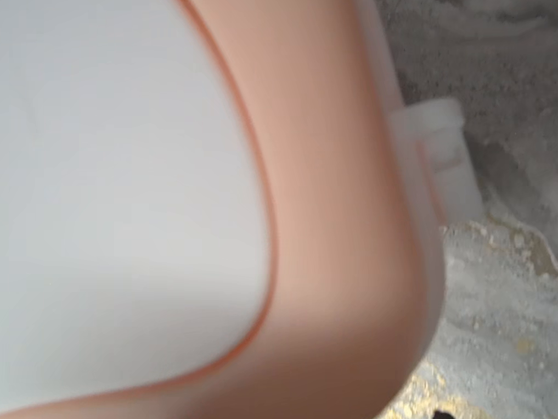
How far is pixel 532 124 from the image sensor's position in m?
0.168

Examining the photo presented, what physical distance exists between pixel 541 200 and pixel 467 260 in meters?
0.045

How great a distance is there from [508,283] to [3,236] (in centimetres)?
19.5

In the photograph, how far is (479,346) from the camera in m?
0.177

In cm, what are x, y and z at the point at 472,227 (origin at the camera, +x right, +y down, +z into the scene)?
(9.9, 0.8, 17.7)

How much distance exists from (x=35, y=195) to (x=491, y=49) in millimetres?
194

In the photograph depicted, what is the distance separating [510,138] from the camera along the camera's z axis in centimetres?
17.1

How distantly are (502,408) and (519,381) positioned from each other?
16 millimetres

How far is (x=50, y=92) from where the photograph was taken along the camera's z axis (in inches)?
2.45

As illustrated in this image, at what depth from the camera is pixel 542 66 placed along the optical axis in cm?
16.6

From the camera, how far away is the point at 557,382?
0.543 feet

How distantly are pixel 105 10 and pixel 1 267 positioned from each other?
0.042m

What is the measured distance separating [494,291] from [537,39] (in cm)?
11.7

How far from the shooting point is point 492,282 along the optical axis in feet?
0.573

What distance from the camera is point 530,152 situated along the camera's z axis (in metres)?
0.168

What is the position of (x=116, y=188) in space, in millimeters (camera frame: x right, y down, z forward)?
(-26, -3, 64)

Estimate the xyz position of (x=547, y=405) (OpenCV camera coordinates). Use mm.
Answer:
(136, 93, 167)

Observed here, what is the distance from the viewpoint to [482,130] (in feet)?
0.575
